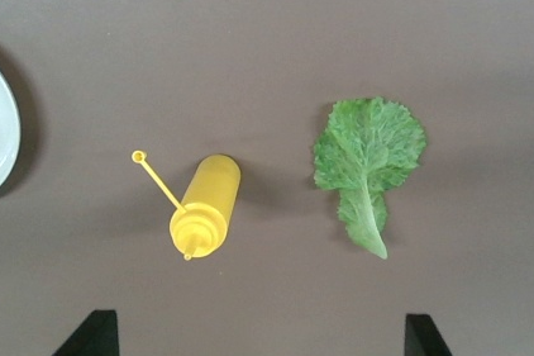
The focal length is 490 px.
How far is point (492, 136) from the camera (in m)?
0.534
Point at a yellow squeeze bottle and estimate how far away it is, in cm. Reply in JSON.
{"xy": [200, 221], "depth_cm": 39.4}
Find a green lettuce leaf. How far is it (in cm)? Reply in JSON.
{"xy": [368, 147], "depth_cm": 51.2}
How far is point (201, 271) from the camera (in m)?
0.574
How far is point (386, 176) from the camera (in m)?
0.535
